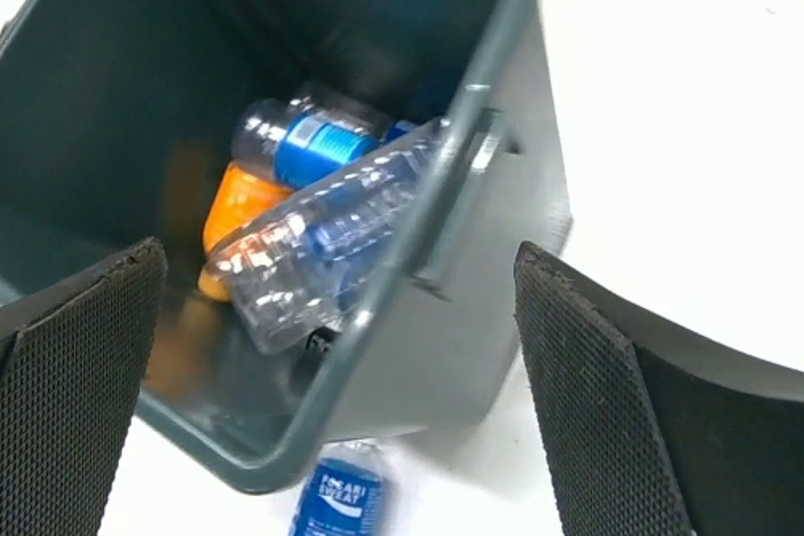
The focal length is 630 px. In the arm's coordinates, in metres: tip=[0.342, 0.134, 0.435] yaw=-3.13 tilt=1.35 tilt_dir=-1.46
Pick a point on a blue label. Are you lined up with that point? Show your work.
Blue label: pixel (337, 515)
Spot straight below the gripper: (569, 415)
Error right in the image ≈ -0.176 m
Error up in the image ≈ -0.073 m
Image right, in the arm's axes = (cos(yaw), sin(yaw)) = (cos(-3.13), sin(-3.13)) = (-1.000, -0.012)
Image up, in the arm's axes = (-sin(yaw), cos(yaw)) = (0.012, -1.000)
Move = error right × image right + error up × image up = -0.176 × (-1.000, -0.012) + (-0.073) × (0.012, -1.000) = (0.175, 0.075) m
Target = tip + move = (0.342, 0.134) + (0.175, 0.075) = (0.517, 0.209) m
Length of the move = √(0.175² + 0.075²) = 0.190 m
Lined up (within 0.02 m)? 0.190 ≥ 0.02, so no
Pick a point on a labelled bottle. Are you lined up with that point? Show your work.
Labelled bottle: pixel (291, 146)
Spot straight below the gripper: (569, 415)
Error right in the image ≈ -0.164 m
Error up in the image ≈ 0.188 m
Image right, in the arm's axes = (cos(yaw), sin(yaw)) = (cos(-3.13), sin(-3.13)) = (-1.000, -0.012)
Image up, in the arm's axes = (-sin(yaw), cos(yaw)) = (0.012, -1.000)
Move = error right × image right + error up × image up = -0.164 × (-1.000, -0.012) + 0.188 × (0.012, -1.000) = (0.166, -0.186) m
Target = tip + move = (0.342, 0.134) + (0.166, -0.186) = (0.508, -0.052) m
Length of the move = √(0.166² + (-0.186)²) = 0.249 m
Lined up (within 0.02 m)? 0.249 ≥ 0.02, so no
